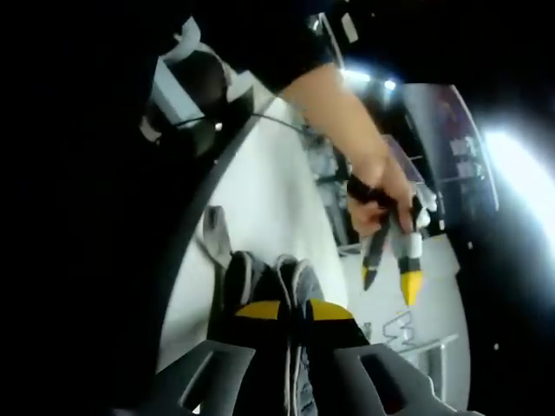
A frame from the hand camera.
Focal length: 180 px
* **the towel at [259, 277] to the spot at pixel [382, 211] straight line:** 8.8 inches
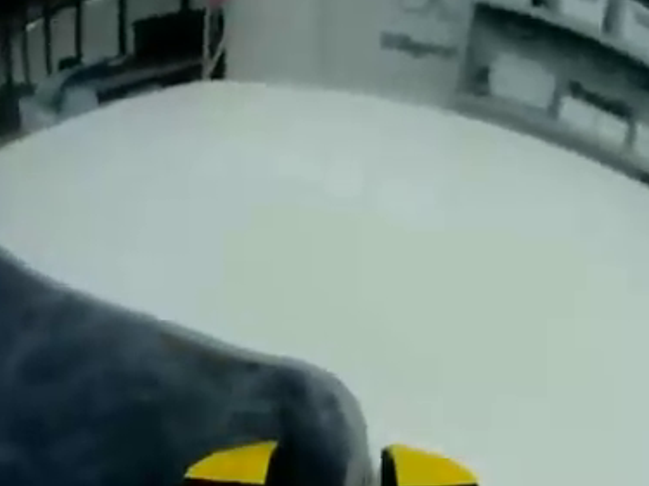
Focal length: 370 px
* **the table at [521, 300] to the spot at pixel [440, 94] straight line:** 92.7 inches
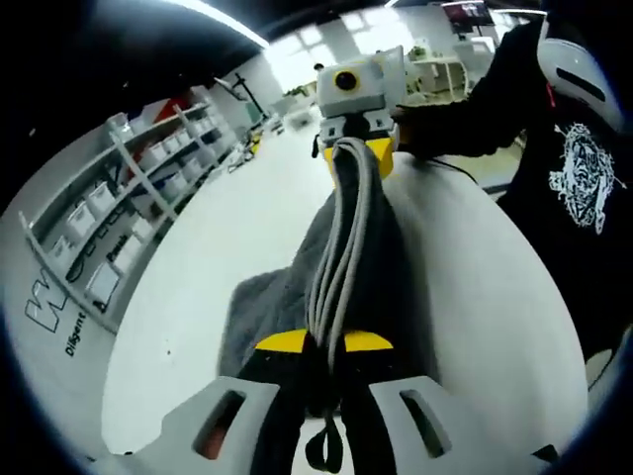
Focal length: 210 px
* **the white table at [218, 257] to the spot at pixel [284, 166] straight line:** 14.9 inches
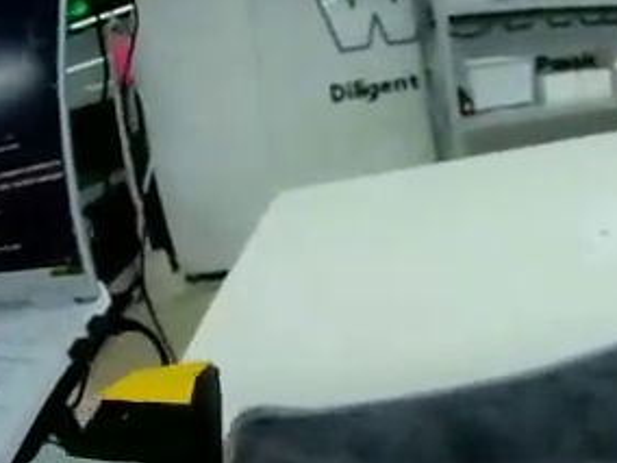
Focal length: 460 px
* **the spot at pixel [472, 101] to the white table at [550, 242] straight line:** 76.3 inches
